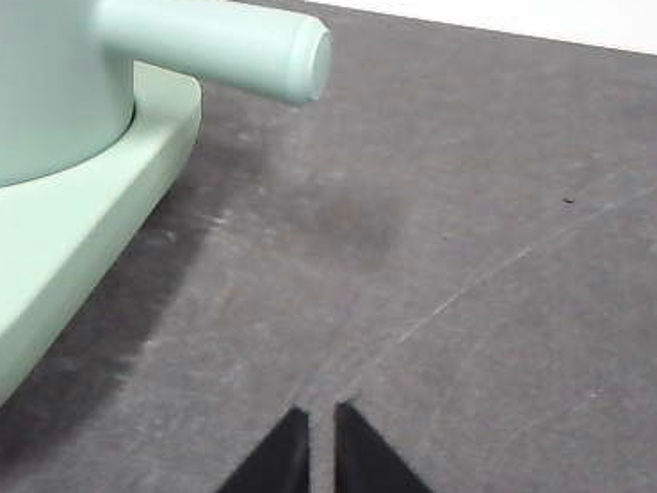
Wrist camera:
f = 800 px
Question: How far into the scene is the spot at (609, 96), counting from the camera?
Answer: Depth: 58.9 centimetres.

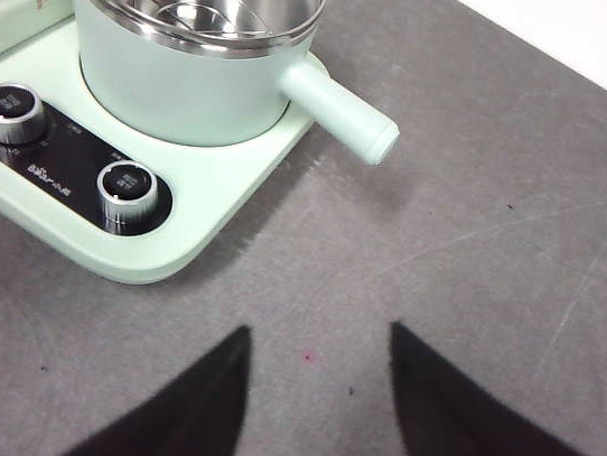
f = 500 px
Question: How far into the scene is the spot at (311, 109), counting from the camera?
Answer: Depth: 32.7 centimetres.

